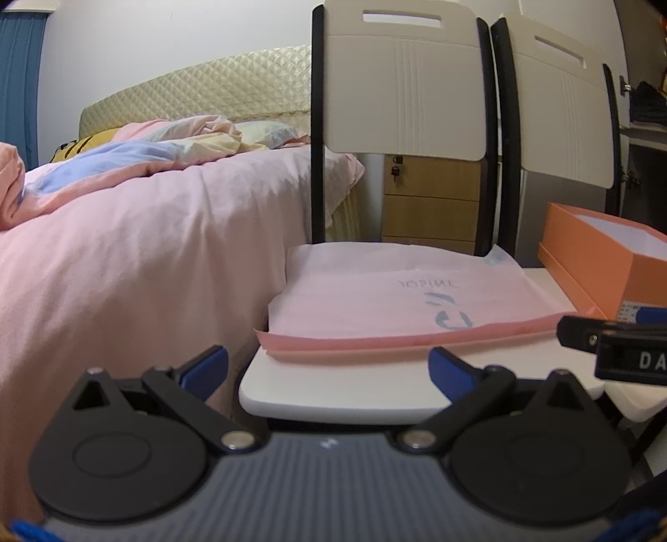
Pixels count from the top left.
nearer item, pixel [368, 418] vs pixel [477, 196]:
pixel [368, 418]
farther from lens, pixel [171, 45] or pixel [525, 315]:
pixel [171, 45]
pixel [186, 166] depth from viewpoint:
16.7 inches
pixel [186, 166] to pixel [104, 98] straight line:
76.8 inches
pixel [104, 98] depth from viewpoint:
54.8 inches
